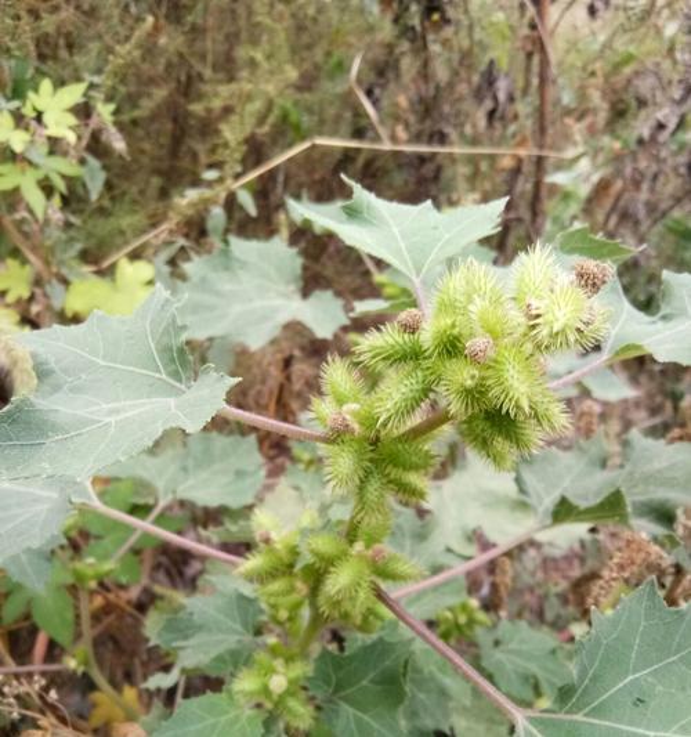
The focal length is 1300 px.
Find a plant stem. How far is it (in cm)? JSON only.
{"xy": [162, 534], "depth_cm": 37.7}
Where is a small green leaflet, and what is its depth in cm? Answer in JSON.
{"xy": [402, 230], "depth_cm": 37.0}
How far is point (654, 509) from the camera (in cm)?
38.6
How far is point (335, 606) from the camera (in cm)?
34.0
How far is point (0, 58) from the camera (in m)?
0.468
